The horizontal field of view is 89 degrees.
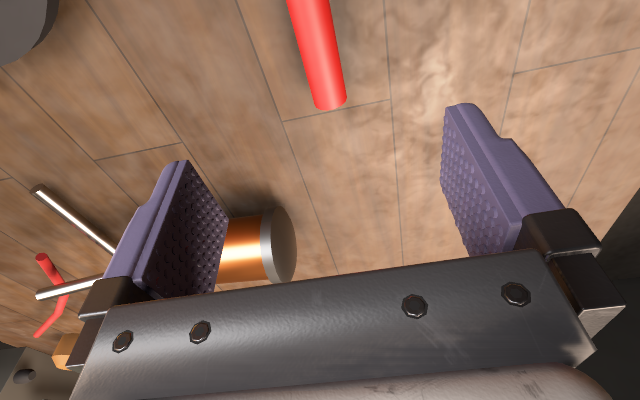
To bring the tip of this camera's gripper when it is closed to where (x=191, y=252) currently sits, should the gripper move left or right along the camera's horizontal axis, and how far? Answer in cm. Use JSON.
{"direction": "left", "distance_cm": 4.6}

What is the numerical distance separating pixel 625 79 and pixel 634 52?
0.034 m

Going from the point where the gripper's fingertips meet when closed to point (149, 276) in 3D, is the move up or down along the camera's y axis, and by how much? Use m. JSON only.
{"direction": "down", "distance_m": 0.033}

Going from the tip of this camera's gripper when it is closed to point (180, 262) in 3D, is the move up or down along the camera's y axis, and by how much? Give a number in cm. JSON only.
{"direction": "down", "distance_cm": 3.2}

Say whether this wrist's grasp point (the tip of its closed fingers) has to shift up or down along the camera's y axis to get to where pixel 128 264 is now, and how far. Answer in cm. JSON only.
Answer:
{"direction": "down", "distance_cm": 3.0}

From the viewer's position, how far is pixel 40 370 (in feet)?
3.449

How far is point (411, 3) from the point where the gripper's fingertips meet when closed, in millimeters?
276

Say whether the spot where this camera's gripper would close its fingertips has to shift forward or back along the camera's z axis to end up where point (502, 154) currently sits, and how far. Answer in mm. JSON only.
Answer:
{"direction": "back", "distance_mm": 42}

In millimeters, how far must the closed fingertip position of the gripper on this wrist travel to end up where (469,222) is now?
58

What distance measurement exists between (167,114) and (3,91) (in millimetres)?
184

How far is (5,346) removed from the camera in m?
1.724

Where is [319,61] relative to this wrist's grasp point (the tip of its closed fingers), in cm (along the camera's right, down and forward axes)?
(-0.1, -12.3, 18.5)

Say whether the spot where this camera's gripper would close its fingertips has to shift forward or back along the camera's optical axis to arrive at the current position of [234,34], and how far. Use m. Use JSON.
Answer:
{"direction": "forward", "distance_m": 0.206}

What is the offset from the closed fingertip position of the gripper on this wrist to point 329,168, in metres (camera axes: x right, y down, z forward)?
(0.014, -0.035, 0.348)

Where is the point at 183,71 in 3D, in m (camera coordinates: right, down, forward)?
(-0.154, -0.145, 0.366)

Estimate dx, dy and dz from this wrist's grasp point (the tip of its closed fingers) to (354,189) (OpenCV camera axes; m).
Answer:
(0.054, -0.005, 0.382)

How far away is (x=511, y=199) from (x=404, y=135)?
0.373m

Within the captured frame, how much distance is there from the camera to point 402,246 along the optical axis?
0.635 metres

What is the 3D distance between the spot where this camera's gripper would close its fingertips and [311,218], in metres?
0.437

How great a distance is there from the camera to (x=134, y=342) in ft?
0.223
